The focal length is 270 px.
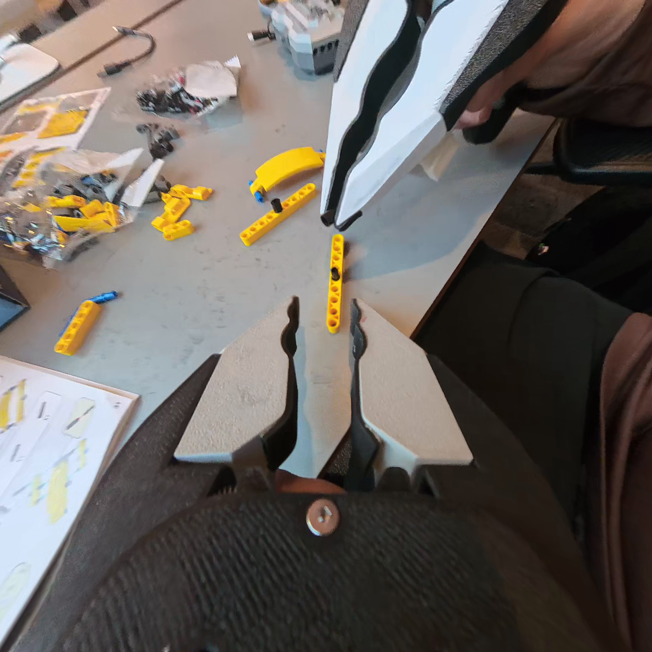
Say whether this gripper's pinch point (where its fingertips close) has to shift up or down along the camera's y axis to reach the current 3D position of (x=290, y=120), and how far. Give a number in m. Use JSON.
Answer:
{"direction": "up", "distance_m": 0.187}

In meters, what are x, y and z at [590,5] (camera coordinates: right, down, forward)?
(0.116, -0.141, 0.120)

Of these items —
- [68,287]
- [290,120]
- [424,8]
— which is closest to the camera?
[424,8]

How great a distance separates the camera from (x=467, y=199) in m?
0.20

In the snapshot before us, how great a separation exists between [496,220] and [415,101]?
1101mm

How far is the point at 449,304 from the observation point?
0.24 meters

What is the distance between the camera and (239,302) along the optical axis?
18.9cm

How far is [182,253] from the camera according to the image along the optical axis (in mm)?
214

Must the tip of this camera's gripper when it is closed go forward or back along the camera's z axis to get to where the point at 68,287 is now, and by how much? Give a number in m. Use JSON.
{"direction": "forward", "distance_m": 0.063}

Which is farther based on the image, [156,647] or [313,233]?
[313,233]

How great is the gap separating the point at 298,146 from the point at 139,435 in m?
0.27

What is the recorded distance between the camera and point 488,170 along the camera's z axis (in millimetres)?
207

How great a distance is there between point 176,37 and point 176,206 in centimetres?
35.5

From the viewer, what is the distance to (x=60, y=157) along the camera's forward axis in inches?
8.98

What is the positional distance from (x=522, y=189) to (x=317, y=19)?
1107mm

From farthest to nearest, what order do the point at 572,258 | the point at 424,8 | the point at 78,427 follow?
the point at 572,258
the point at 78,427
the point at 424,8

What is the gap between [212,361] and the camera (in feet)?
0.30

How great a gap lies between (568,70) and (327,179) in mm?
150

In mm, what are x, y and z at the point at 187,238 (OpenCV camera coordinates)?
(-111, -70, 220)

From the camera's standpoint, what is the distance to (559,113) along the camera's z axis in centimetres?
18.6

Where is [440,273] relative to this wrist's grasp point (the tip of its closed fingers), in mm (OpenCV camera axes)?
(75, -19, 25)

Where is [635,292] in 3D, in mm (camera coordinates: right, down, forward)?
(602, -64, 532)

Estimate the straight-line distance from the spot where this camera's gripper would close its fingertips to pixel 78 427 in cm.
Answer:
16.7

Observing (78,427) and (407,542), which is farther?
(78,427)

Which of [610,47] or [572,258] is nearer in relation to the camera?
[610,47]

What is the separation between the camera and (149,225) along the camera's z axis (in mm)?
232

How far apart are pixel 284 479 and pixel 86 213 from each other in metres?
0.27
